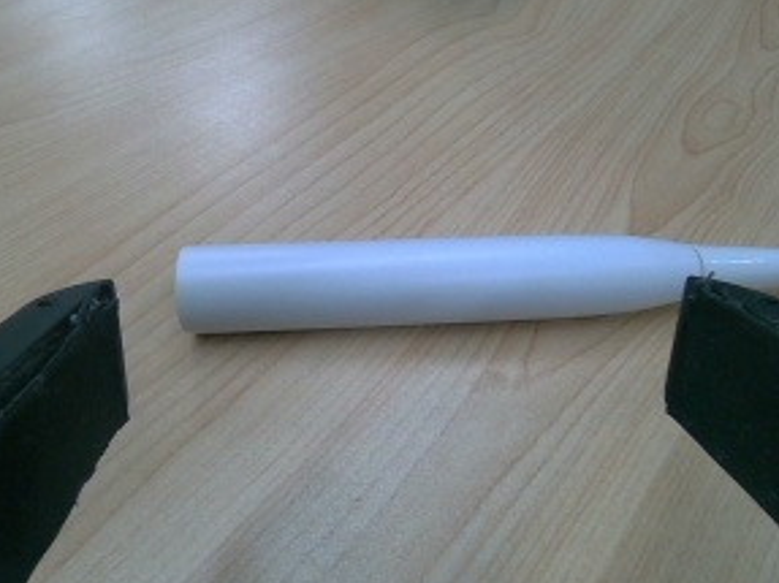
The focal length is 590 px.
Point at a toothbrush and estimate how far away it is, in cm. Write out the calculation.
Position in the image: (424, 280)
Endpoints: (541, 237), (544, 319)
Apparent size = sqrt((544 - 541)^2 + (319 - 237)^2) = 82 px
Actual size ≈ 2.4 cm
Distance from the camera = focal length * actual size / apparent size = 590 * 2.4 / 82 = 17.3 cm
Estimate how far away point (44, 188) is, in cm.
22.8
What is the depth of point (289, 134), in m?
0.24
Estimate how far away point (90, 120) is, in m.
0.26
